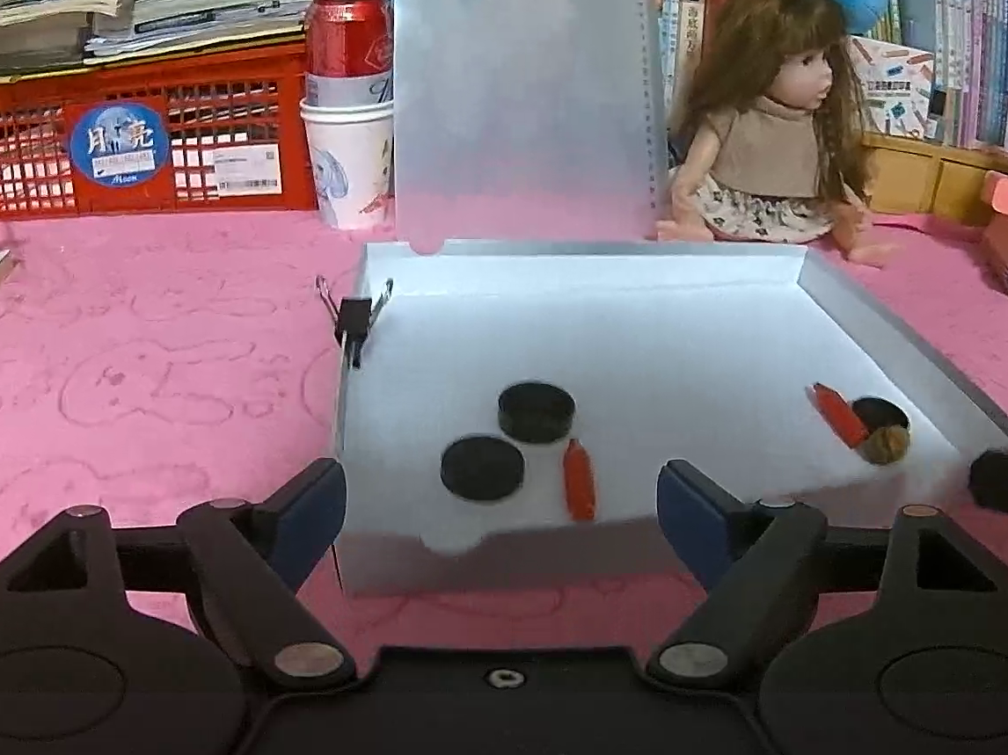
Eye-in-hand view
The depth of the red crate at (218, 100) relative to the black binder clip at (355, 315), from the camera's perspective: farther.
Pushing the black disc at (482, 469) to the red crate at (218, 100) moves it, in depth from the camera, farther
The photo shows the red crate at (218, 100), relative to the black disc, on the left.
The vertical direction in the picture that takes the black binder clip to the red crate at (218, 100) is up.
